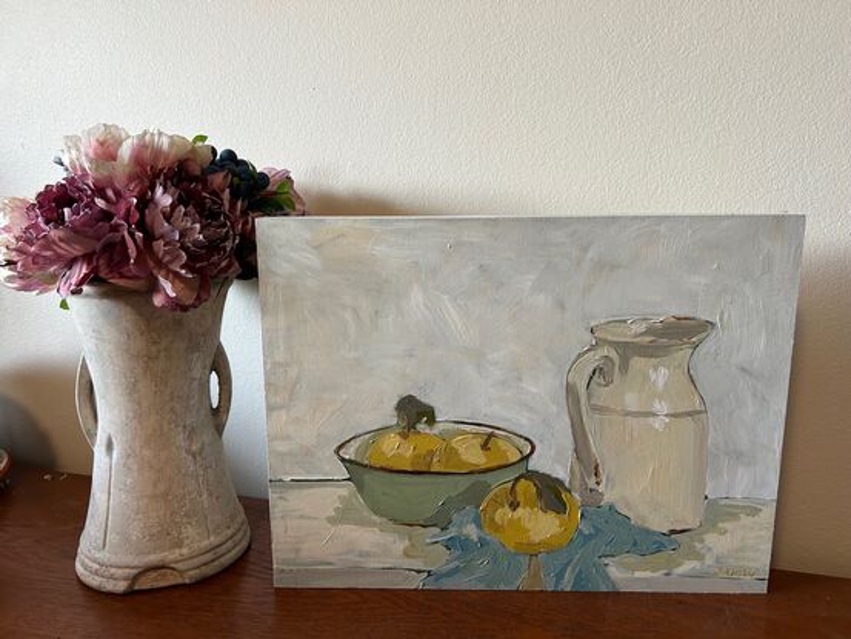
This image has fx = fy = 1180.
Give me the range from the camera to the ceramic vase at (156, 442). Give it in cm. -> 93.9 centimetres.
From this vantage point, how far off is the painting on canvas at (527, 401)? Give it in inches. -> That's 36.4 inches.
